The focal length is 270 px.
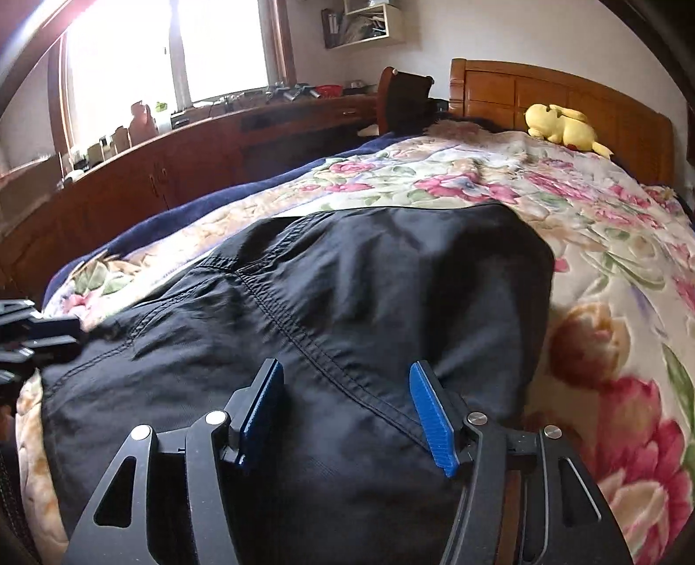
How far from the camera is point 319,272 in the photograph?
139 mm

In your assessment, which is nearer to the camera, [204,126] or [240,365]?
[240,365]

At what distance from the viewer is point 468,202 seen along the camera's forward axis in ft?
1.04

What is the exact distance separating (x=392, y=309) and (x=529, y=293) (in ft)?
0.23

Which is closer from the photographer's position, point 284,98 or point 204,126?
point 204,126

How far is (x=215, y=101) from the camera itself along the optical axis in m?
1.04

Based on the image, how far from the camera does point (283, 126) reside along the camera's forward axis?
3.415 ft

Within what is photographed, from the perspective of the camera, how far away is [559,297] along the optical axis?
7.34 inches

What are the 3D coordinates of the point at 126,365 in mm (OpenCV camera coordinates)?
(-115, 41, 103)

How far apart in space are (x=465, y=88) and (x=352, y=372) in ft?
5.34

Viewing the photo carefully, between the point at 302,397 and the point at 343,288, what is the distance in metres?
0.05

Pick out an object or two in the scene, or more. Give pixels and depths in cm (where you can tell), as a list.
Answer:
- yellow plush toy [561, 125]
- long wooden cabinet [151, 182]: 70.8 cm

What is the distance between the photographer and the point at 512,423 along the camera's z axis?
0.269ft

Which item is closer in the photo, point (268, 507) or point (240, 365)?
point (268, 507)

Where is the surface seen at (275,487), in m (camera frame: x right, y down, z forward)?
(-0.025, 0.068, 0.070)

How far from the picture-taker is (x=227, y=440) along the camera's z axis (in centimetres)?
6.2

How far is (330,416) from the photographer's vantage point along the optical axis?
0.09 metres

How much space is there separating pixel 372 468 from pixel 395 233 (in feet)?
0.36
